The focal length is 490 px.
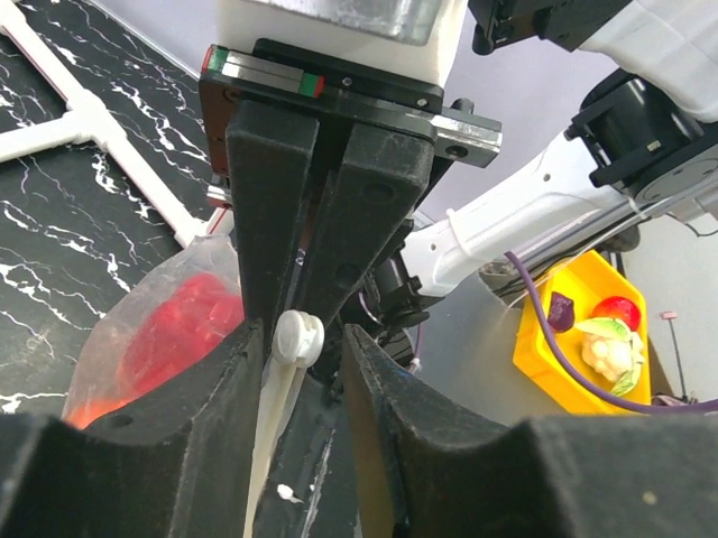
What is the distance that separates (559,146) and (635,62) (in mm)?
152

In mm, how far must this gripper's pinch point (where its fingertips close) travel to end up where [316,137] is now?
59

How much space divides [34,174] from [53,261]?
0.344 feet

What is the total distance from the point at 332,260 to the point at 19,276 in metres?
0.406

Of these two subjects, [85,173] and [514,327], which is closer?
[85,173]

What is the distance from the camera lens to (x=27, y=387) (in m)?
0.375

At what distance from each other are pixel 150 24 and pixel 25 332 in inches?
19.88

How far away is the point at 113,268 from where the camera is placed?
0.472 meters

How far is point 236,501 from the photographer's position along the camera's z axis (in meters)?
0.091

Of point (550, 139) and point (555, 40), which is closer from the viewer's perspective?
point (555, 40)

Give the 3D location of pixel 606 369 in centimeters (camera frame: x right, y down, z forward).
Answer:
(41.1, 16.8, 85.3)

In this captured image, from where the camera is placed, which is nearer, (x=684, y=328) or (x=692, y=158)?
(x=692, y=158)

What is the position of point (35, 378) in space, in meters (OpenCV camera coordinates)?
(-0.275, 0.093, 0.382)

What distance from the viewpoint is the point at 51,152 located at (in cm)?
48.9

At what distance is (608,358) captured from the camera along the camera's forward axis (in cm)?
84.8

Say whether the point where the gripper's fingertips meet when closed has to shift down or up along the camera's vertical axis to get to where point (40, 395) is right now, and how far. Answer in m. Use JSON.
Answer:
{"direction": "down", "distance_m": 0.087}

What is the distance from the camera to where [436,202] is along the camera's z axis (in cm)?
82.5

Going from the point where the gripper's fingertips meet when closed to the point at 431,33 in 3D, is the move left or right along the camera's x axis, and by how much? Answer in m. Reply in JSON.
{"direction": "right", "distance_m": 0.034}

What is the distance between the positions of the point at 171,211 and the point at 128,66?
0.820 ft

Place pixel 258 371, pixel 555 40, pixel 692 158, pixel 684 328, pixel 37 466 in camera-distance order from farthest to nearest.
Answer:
pixel 684 328 > pixel 692 158 > pixel 555 40 > pixel 258 371 > pixel 37 466

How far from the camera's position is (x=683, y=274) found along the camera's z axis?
2.408 meters

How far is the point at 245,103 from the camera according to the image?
0.376ft

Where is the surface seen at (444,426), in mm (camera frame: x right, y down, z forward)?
(12, 23, 73)

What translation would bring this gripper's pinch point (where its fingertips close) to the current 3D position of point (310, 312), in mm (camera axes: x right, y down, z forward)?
(2, -5, 8)

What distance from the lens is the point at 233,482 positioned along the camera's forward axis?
8.8cm

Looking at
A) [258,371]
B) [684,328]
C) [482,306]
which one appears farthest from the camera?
[684,328]

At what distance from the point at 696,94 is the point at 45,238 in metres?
0.531
